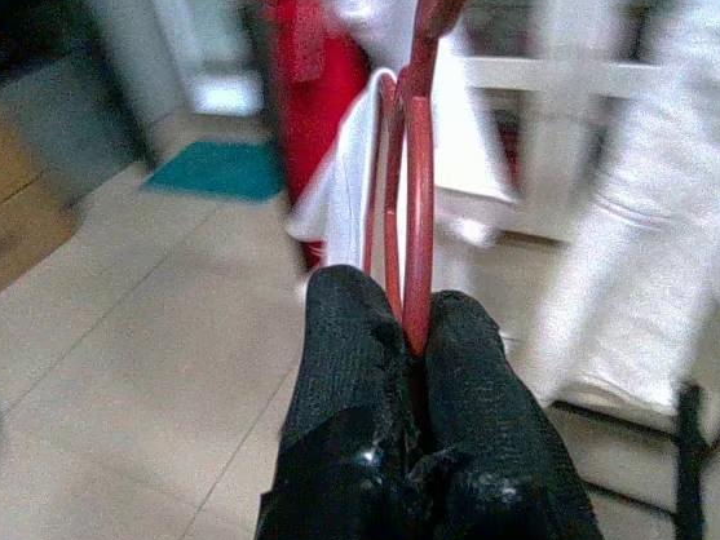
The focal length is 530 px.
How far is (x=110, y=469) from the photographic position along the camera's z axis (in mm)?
993

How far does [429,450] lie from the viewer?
0.213 feet

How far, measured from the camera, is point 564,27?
0.933 metres

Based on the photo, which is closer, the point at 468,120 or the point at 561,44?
the point at 468,120

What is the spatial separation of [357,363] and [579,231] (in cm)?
40.4

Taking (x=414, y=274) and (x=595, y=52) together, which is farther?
(x=595, y=52)

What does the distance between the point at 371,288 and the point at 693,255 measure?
43.3cm

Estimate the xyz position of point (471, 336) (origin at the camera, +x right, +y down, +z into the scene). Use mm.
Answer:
(16, 10, 76)

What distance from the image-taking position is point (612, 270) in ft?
1.371

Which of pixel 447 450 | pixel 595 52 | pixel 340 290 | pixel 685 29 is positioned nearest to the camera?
pixel 447 450

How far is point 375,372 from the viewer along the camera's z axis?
0.212 feet

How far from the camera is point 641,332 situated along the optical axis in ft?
1.500

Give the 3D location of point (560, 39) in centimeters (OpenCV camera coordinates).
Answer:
(37.0, -42.7, 94.8)

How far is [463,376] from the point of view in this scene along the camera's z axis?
0.224ft

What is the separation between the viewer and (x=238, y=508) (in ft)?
2.976

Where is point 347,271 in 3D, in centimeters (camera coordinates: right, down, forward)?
(-0.2, 0.0, 8.8)

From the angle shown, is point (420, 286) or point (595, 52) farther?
point (595, 52)

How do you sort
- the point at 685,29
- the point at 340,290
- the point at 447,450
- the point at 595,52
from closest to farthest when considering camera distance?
the point at 447,450 < the point at 340,290 < the point at 685,29 < the point at 595,52

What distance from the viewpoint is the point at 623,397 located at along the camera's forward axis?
50.3 cm

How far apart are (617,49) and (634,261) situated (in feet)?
2.366

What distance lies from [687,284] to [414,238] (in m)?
0.435

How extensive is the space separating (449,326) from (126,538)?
102.3 centimetres

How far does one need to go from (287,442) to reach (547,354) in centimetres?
43.5
